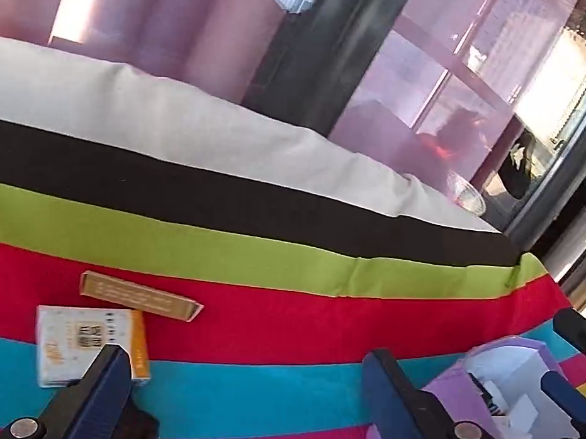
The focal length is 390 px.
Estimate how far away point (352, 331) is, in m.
0.363
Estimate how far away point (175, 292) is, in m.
0.293
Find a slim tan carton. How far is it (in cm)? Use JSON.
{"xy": [141, 294], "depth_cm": 25.4}
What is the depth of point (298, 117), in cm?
30.2
